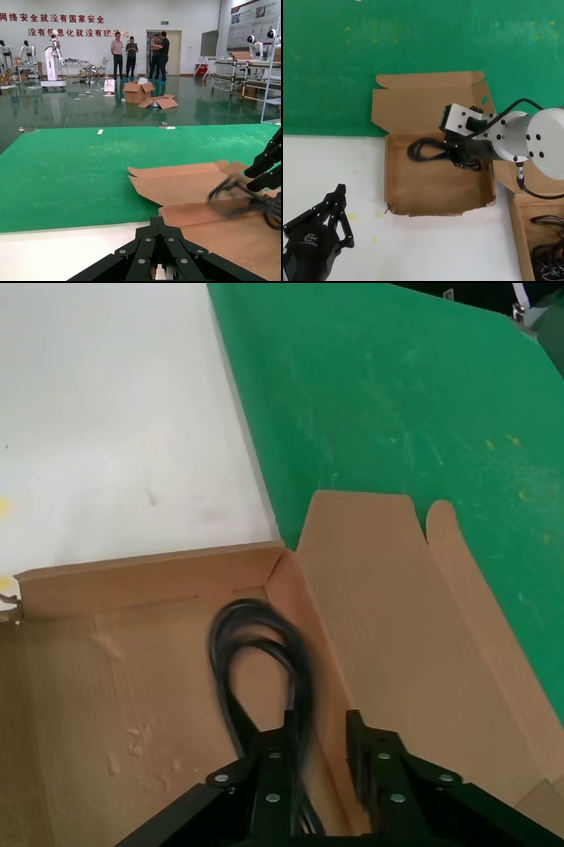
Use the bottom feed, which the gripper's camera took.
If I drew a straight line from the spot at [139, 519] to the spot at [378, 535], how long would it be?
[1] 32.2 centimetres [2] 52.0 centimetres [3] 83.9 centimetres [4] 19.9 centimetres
4
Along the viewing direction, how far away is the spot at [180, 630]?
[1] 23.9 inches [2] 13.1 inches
2
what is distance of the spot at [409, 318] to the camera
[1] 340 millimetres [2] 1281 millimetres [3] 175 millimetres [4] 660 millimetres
4
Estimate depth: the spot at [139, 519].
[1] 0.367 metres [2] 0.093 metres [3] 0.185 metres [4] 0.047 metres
1
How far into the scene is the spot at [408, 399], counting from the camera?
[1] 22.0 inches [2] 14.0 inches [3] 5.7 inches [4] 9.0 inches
1
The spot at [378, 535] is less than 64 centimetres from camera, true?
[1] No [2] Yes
2
